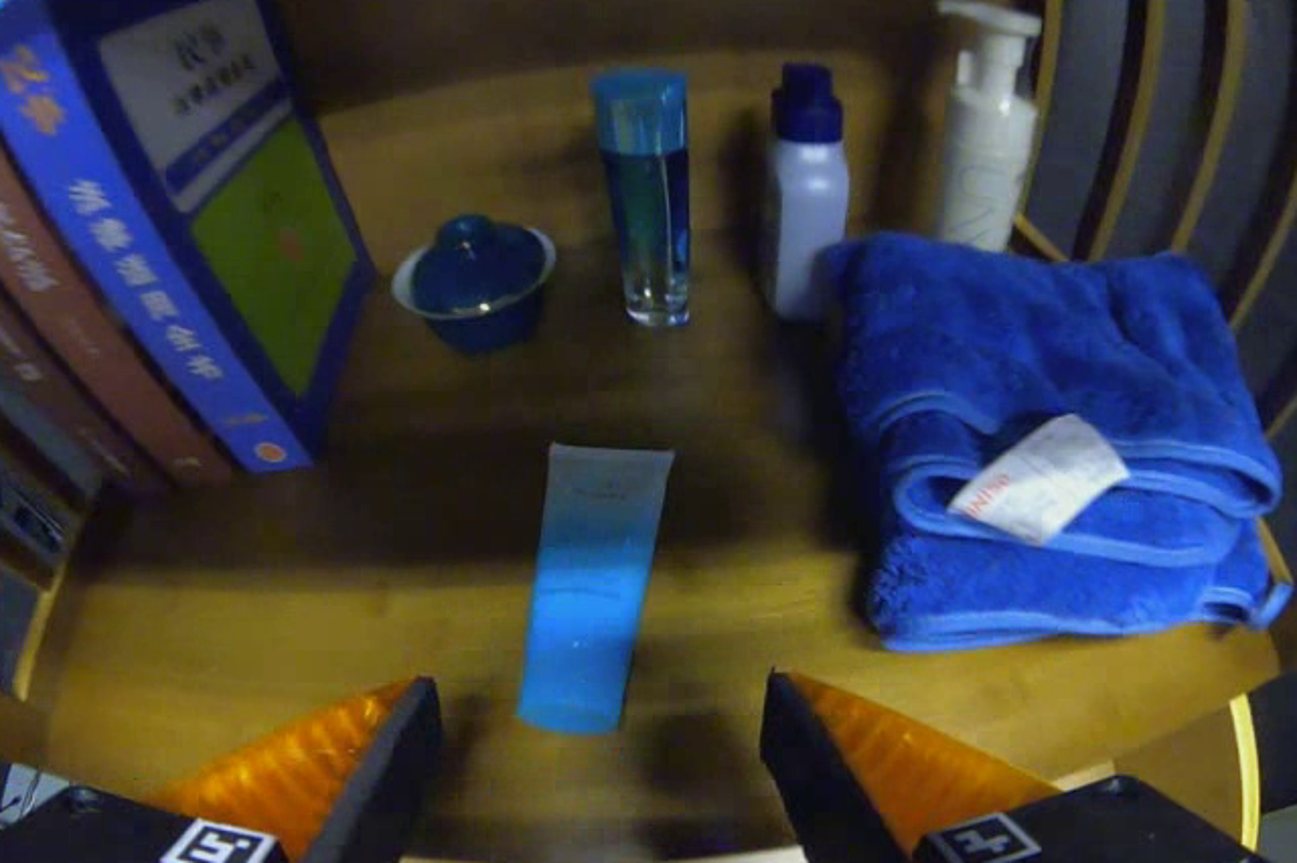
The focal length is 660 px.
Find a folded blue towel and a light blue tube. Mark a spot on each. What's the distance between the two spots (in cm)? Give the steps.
Folded blue towel: pixel (1052, 438), depth ~ 15.0 cm
Light blue tube: pixel (592, 590), depth ~ 22.0 cm
Offset across the image ~ 13.9 cm
Depth offset = 22.0 - 15.0 = 7.0 cm
Straight-line distance = sqrt(offset across the image**2 + depth offset**2) = sqrt(13.9**2 + 7.0**2) = 15.6 cm
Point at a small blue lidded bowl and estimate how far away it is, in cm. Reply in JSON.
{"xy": [477, 280], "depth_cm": 27.6}
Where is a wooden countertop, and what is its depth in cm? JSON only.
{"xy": [242, 631], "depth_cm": 22.2}
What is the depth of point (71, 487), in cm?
24.7
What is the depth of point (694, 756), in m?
0.176
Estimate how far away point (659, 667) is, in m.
0.198
